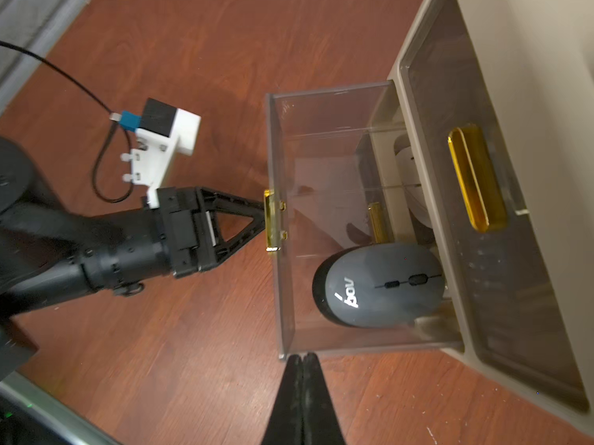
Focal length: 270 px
Operator: If you cut the picture in two and binned the half without the gold handle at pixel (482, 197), which half, right or left, did you bin?
(A) right
(B) left
Robot: (B) left
Operator: Which side of the gold handle would you tap to send it away from the middle of the picture, right or left?
(A) left
(B) right
Robot: (A) left
Operator: In a depth image where larger numbers mean farther from the camera, which would have the smaller value, the dark grey mouse or the gold handle?
(A) the gold handle
(B) the dark grey mouse
Robot: (A) the gold handle
